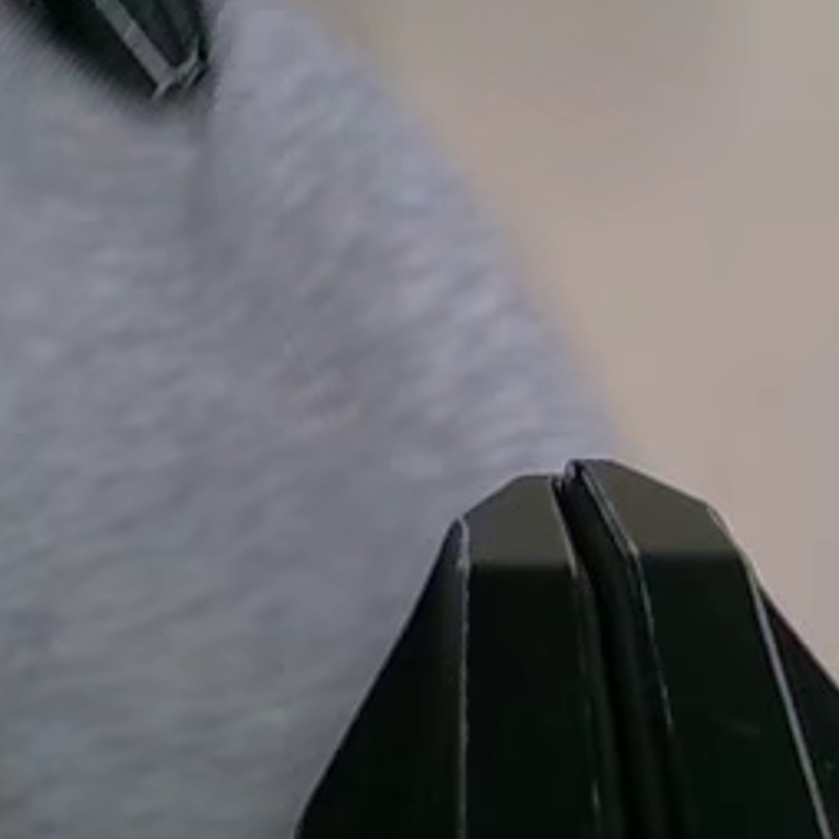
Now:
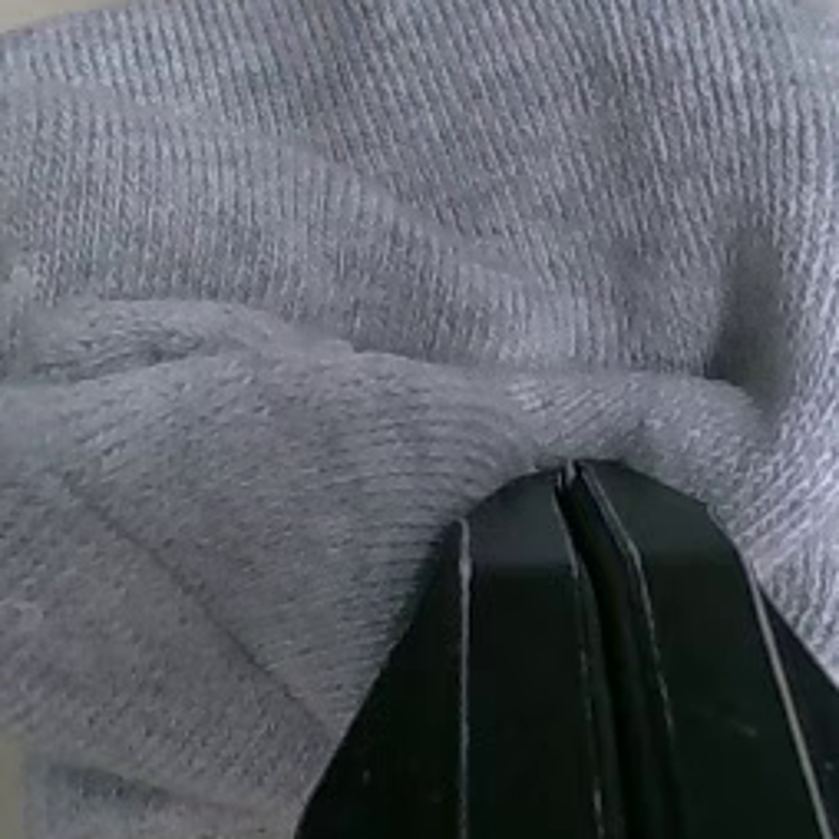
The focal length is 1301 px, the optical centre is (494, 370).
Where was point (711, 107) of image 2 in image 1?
hidden
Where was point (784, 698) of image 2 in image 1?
on the gripper
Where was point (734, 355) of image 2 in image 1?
hidden
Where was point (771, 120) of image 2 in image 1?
hidden
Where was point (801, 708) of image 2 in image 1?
on the gripper
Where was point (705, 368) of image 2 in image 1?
out of view
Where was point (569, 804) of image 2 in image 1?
on the gripper
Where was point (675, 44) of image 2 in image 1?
hidden
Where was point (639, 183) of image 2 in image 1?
hidden
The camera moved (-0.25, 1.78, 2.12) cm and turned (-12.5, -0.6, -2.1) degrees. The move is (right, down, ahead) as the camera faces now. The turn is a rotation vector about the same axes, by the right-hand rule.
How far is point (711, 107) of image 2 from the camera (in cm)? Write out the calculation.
Same point in image 1: hidden, so can't triangulate
Depth by eye ≈ 10.3 cm
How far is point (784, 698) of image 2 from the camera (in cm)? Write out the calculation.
Same point in image 1: it moves with the camera, so can't triangulate
Depth by eye ≈ 6.8 cm
